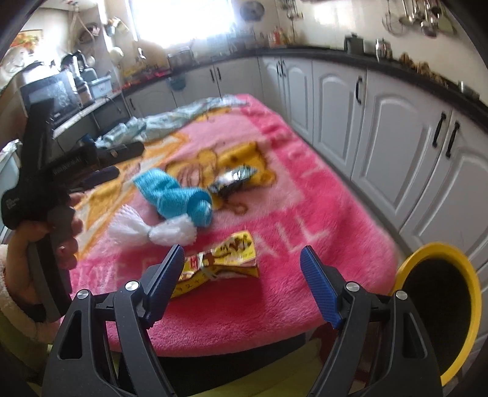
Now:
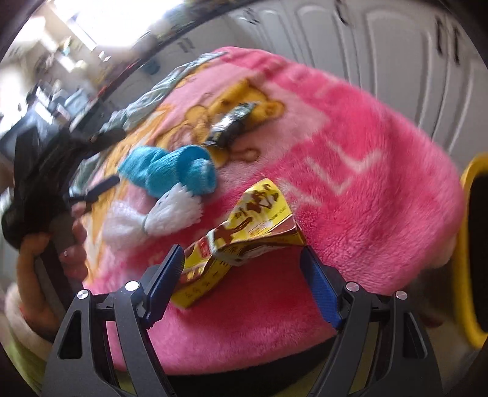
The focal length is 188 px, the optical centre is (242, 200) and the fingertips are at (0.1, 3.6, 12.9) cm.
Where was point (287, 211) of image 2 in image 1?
[253, 254]
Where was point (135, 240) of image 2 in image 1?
[136, 241]
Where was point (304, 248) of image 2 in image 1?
[257, 280]
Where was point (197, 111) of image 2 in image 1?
[208, 155]
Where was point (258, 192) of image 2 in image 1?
[239, 238]
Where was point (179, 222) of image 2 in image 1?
[179, 241]
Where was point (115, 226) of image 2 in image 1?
[122, 226]
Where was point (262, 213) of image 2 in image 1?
[238, 251]
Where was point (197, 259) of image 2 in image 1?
[187, 268]
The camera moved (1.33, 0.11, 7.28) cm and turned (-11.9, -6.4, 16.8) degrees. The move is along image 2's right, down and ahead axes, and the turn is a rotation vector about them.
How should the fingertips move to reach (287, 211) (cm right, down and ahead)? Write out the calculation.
Same point in image 1: (253, 254)
Lens distortion: small
Without the rotation = (253, 254) rotated by (11.9, 6.4, -16.8) degrees = (283, 206)
Parallax in y = 206 - 211 = -5 px, too small to triangulate
Estimated depth ≈ 11.0 cm
Right of the camera = (x - centre x) · depth / focal length = (287 - 242) · 11.0 / 188 = 2.6 cm
Down from the camera = (y - centre y) · depth / focal length = (211 - 200) · 11.0 / 188 = 0.6 cm
Offset = (right, down, depth) - fingertips = (2.6, 0.6, 11.0) - (0.1, 3.6, 12.9) = (2.5, -3.0, -1.9) cm
Between the fingers? no
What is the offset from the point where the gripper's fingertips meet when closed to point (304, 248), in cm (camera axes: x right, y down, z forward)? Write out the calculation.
Same point in image 1: (257, 280)
Lens distortion: too large to triangulate
Estimated depth ≈ 11.1 cm
Right of the camera ≈ 3.9 cm
Down from the camera ≈ 3.0 cm
Offset = (right, down, depth) - fingertips = (3.9, 3.0, 11.1) - (0.1, 3.6, 12.9) = (3.8, -0.6, -1.8) cm
Between the fingers? maybe
